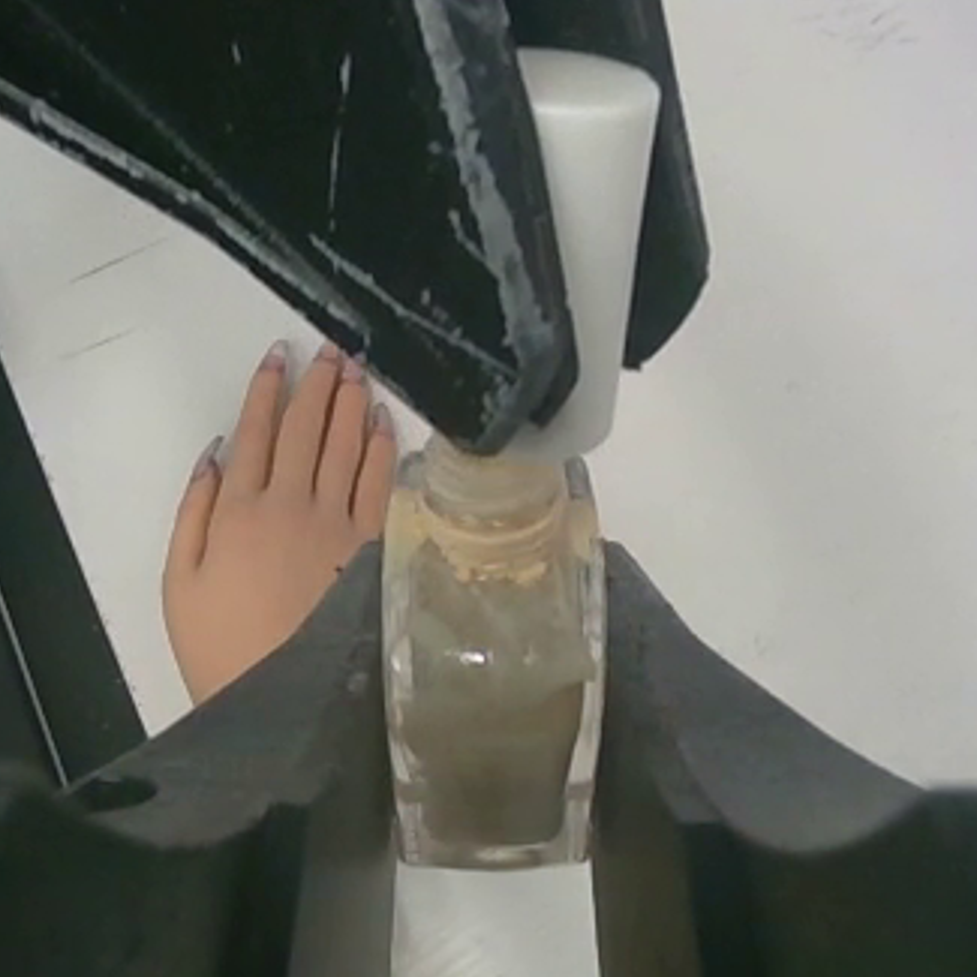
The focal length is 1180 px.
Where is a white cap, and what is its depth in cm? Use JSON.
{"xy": [596, 103], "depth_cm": 8.4}
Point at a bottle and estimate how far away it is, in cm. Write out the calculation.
Position in the image: (494, 560)
Endpoints: (386, 653), (602, 653)
Span in the image = 602 - 386 = 216 px
True span ~ 2.0 cm
Depth = focal length * true span / span in the image = 1180 * 2.0 / 216 = 10.9 cm
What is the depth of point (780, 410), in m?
0.51
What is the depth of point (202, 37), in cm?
8.6
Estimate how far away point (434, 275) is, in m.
0.09
